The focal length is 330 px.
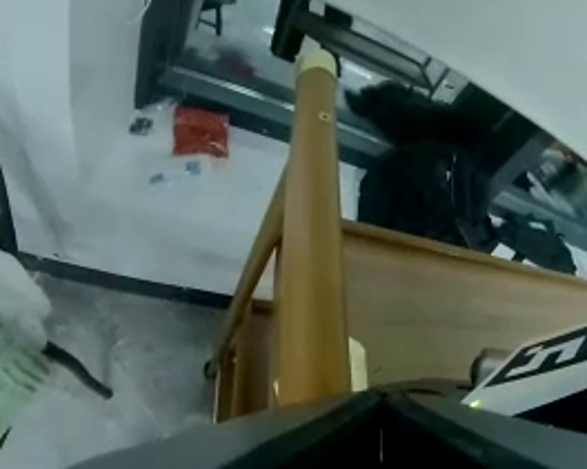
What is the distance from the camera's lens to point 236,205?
66.2cm

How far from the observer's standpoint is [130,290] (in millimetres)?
852

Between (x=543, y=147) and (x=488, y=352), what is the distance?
31.56 inches

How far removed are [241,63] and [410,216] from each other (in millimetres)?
652

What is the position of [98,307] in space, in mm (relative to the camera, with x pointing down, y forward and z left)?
(181, 824, 497)

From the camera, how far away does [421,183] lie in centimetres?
72.2

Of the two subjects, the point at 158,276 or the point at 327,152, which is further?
the point at 158,276

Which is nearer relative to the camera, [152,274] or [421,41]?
[421,41]

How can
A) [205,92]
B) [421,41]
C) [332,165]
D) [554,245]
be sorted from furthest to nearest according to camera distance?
1. [554,245]
2. [205,92]
3. [421,41]
4. [332,165]

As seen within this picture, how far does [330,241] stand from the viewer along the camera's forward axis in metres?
0.146

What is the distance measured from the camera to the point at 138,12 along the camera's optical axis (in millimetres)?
519

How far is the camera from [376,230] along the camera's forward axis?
327 mm

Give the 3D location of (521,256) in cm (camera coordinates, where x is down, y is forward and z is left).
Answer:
(7.3, 89.8, -71.4)

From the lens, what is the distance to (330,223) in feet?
0.495

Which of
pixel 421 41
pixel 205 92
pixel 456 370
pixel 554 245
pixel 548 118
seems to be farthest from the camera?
pixel 554 245

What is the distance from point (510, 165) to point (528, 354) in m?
0.804

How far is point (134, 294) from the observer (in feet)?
2.853

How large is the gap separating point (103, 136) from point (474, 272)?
64.8cm

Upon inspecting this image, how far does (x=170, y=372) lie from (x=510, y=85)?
0.999 m

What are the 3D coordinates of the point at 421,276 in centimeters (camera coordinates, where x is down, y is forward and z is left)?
(4.5, 33.3, -13.3)

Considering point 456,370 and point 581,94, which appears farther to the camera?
point 581,94

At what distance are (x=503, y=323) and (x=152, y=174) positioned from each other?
632 millimetres

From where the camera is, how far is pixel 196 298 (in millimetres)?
873
